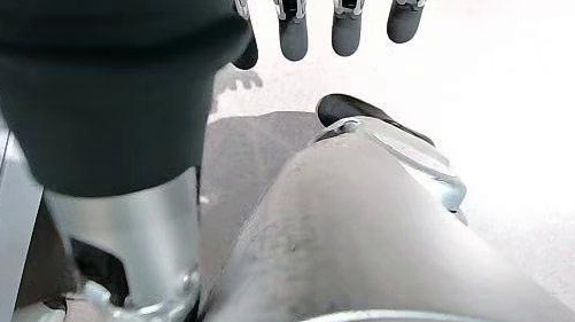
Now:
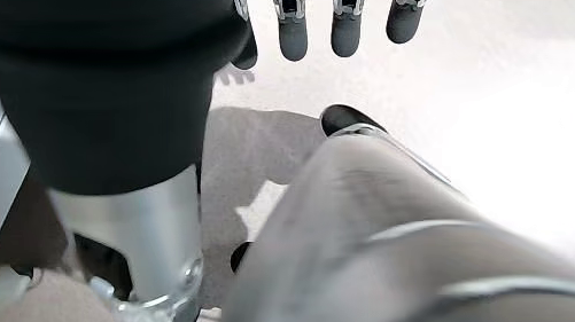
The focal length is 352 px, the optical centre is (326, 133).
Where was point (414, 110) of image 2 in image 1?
[409, 85]
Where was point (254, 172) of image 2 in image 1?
[257, 172]
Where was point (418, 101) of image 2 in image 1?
[411, 75]
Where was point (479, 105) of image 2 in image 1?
[473, 69]
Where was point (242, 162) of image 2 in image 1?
[247, 165]
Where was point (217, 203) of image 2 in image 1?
[229, 210]
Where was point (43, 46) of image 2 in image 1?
on the gripper
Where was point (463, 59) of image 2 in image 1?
[449, 24]
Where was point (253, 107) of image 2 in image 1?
[247, 109]
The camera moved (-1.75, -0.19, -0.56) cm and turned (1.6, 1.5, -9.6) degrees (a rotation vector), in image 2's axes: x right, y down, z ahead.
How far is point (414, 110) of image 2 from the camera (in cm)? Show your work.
Same point in image 1: (409, 85)
Lens distortion: small
With the camera's turn undone = (409, 85) rotated by (-1.6, -1.5, 9.6) degrees = (405, 109)
Parallax in x = 405 - 414 = -9 px, too small to triangulate
Estimated depth ~ 58.6 cm
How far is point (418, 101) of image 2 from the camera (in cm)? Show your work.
Same point in image 1: (411, 75)
Lens distortion: small
With the camera's turn undone = (411, 75) rotated by (-1.6, -1.5, 9.6) degrees = (409, 99)
Parallax in x = 409 - 418 = -9 px, too small to triangulate
Estimated depth ~ 58.5 cm
